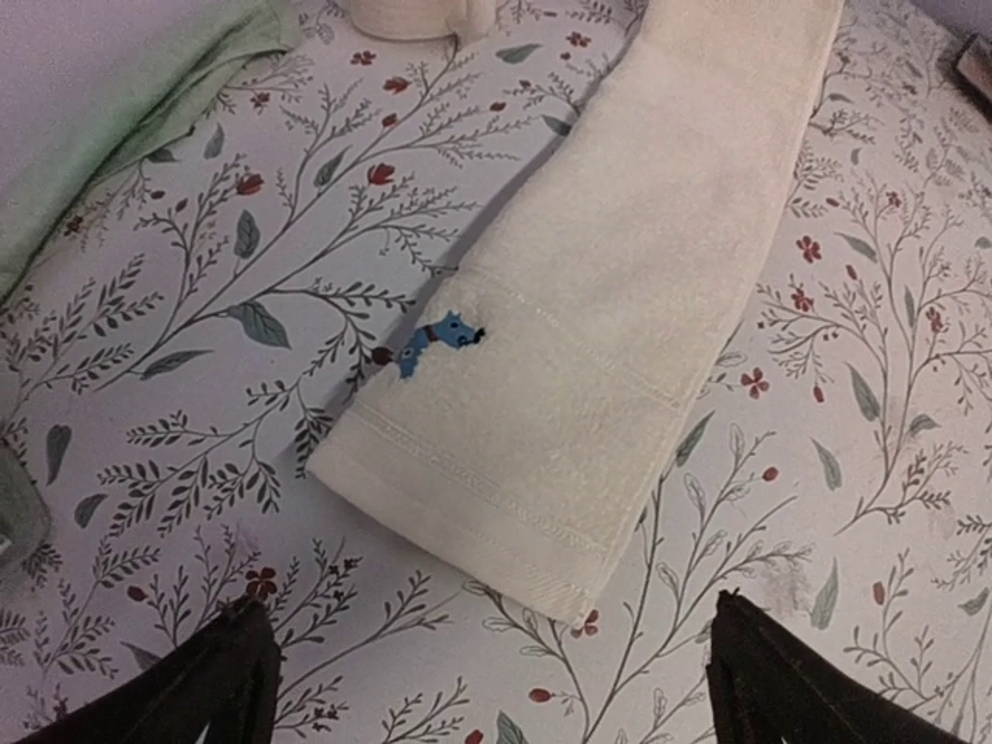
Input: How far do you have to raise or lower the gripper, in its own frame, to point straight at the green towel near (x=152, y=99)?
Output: 5.0 in up
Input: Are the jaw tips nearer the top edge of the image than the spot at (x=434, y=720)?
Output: yes
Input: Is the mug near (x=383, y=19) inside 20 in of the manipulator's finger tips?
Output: yes
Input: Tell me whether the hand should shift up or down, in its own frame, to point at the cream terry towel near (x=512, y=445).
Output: down
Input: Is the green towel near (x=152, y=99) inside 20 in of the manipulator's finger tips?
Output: yes
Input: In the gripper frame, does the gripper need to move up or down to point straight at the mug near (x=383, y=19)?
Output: up
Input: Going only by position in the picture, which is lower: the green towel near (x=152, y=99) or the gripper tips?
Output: the gripper tips
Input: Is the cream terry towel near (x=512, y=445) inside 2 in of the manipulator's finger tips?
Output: no
